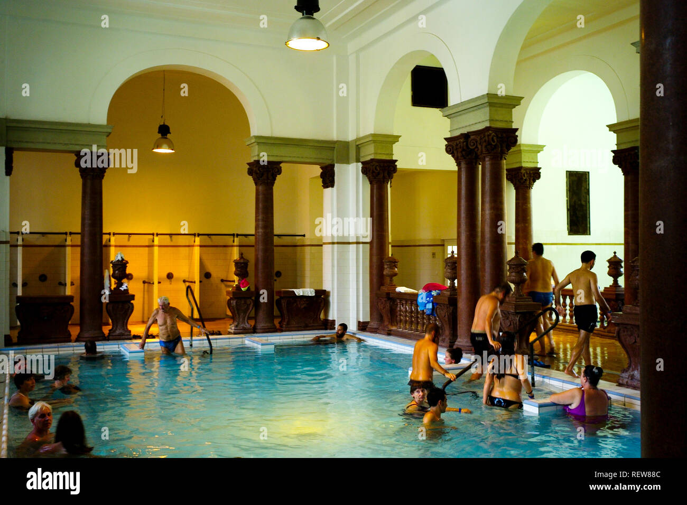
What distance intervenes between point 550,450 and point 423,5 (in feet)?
27.7

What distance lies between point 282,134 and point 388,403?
7532mm

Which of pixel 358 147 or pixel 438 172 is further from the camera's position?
pixel 438 172

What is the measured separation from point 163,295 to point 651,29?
579 inches

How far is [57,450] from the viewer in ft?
16.2

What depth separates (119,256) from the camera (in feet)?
40.3

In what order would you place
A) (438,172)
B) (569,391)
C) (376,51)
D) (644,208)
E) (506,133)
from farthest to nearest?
1. (438,172)
2. (376,51)
3. (506,133)
4. (569,391)
5. (644,208)

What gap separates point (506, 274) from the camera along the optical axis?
1017 centimetres

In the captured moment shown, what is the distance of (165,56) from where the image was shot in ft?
41.3

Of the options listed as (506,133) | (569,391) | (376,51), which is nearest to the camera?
(569,391)

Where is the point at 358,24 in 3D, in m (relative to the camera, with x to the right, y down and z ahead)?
(0.31, -4.64, 13.06)

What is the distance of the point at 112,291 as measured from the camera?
1237 centimetres

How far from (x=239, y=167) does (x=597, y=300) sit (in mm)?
11608

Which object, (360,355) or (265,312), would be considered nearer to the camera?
(360,355)

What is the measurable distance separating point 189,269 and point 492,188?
917cm

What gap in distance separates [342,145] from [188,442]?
9.12m

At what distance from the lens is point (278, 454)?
583 centimetres

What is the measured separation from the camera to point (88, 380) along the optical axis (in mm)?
9250

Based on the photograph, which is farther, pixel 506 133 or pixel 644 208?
pixel 506 133

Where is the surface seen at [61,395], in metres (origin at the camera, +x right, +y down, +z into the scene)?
(-3.60, 1.83, 8.23)

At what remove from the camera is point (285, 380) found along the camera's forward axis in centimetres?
934

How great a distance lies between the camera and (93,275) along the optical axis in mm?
12086

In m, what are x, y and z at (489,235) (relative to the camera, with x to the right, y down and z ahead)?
(2.26, -0.27, 9.98)
